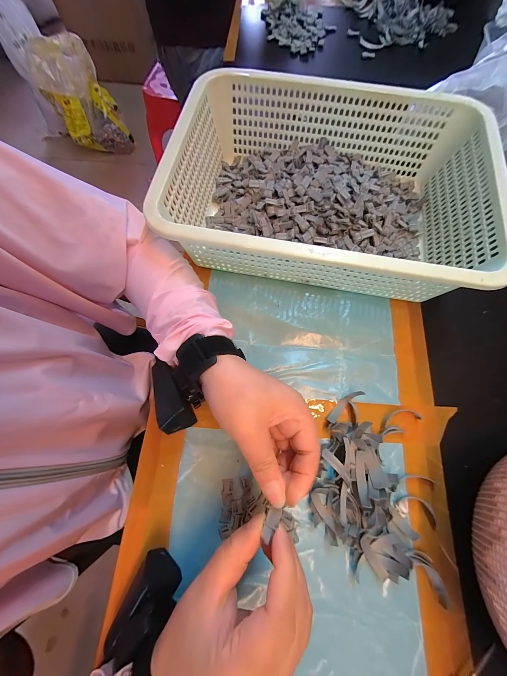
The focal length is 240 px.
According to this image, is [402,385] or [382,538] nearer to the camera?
[382,538]

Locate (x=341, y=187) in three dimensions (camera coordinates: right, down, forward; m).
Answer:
(0.114, -0.193, 0.309)

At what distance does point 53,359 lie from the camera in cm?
21.9

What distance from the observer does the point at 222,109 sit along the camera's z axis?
0.338 metres

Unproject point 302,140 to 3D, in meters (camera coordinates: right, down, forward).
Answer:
(0.073, -0.295, 0.360)

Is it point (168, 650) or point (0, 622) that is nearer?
point (168, 650)

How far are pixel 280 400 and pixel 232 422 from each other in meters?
0.041

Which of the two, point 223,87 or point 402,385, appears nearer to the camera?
point 402,385

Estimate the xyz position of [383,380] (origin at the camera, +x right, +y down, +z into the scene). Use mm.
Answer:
(156, 51, 290)

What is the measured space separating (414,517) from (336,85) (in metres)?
0.505

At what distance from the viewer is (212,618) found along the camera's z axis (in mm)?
147

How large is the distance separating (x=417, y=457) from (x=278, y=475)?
18.6 centimetres

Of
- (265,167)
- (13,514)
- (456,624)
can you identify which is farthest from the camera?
(265,167)

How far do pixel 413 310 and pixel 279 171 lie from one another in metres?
0.259

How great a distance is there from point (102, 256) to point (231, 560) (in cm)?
27.3

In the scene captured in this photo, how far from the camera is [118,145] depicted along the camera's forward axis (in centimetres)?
136.4

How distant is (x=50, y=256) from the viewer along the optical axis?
0.204 meters

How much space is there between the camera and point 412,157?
354mm

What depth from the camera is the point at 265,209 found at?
1.058 ft

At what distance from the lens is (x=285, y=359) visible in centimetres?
29.5

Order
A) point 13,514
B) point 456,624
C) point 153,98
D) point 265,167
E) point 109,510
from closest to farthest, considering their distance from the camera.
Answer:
point 13,514 < point 456,624 < point 109,510 < point 265,167 < point 153,98

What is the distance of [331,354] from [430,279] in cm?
12.4

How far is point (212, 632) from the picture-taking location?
14.3 cm
